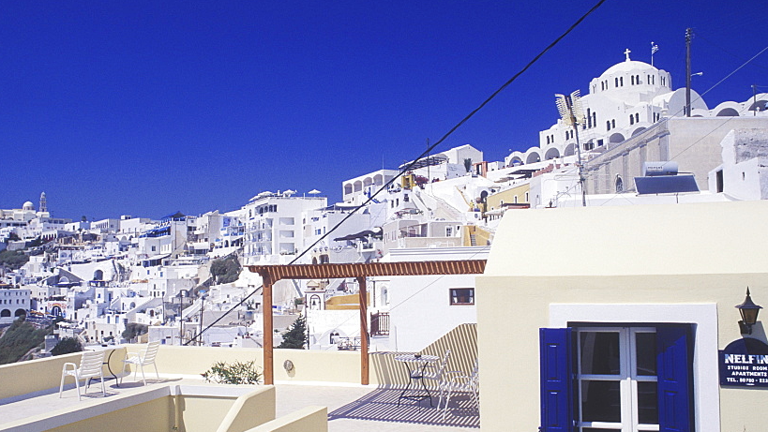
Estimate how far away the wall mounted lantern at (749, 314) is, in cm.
374.0
